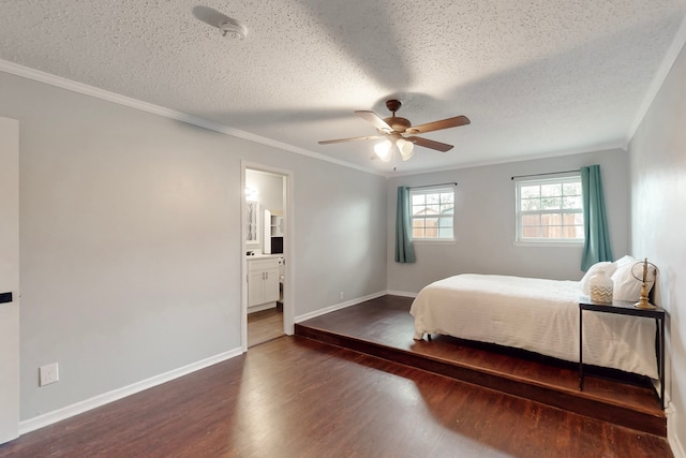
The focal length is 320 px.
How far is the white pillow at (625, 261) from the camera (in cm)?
300.8
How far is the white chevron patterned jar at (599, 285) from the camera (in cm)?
243.9
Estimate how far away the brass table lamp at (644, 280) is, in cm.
234.8
